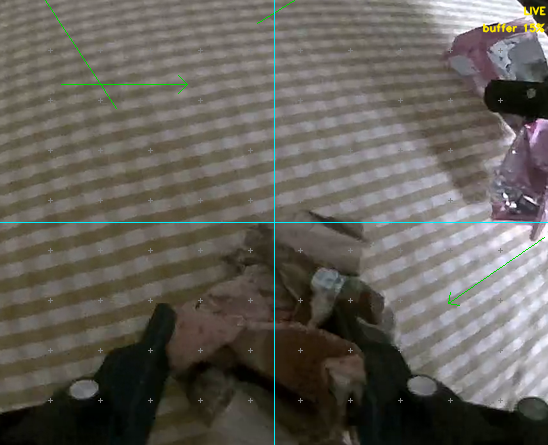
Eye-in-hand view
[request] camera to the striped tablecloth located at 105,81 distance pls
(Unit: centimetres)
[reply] Maybe 15.8 cm.
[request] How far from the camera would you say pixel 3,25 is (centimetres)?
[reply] Around 15.7 cm.
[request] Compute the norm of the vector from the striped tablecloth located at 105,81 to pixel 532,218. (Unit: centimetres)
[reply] About 21.2 cm, straight-line.
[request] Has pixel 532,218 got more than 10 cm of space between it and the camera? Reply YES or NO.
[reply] YES
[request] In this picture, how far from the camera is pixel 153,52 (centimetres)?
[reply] It's about 17.0 cm away.
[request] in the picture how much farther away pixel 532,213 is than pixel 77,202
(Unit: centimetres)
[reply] 2.6 cm.
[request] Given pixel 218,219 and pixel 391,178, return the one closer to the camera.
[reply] It's pixel 218,219.
